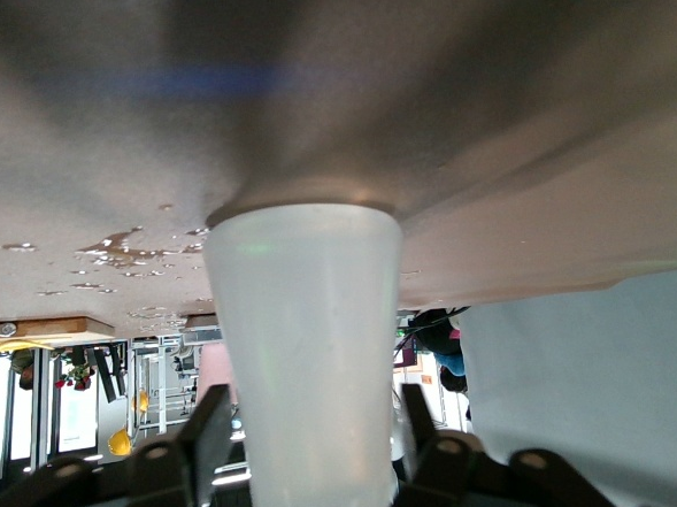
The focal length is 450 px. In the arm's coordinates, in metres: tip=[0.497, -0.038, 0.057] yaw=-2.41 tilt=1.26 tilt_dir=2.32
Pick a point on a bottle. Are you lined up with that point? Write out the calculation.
Bottle: at (308, 329)
Spot straight below the gripper: (306, 236)
Offset right in the image ≈ 0.002 m
Offset up in the image ≈ 0.041 m, ignoring height (the point only appears below the landing spot because of the viewpoint)
Image right, in the arm's axes = (cos(yaw), sin(yaw)) = (cos(-2.41), sin(-2.41)) = (-0.744, -0.668)
Image up, in the arm's axes = (-sin(yaw), cos(yaw)) = (0.668, -0.744)
Move = offset right × image right + offset up × image up = 0.002 × (-0.744, -0.668) + 0.041 × (0.668, -0.744) = (0.026, -0.032) m
Target = tip + move = (0.497, -0.038) + (0.026, -0.032) = (0.523, -0.070) m
Length of the move = √(0.026² + (-0.032)²) = 0.041 m
Lined up (within 0.02 m)? 0.041 ≥ 0.02, so no
